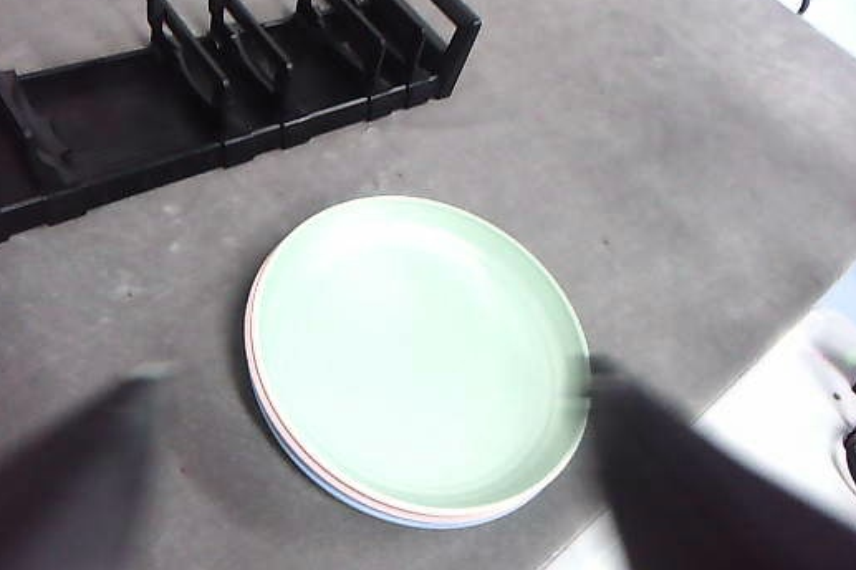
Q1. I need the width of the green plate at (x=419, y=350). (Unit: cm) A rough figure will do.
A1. 20 cm

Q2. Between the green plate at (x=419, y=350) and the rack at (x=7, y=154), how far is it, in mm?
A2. 288 mm

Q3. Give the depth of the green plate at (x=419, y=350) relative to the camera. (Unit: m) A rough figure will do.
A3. 0.47 m

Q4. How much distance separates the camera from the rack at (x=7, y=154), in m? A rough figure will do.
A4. 0.48 m

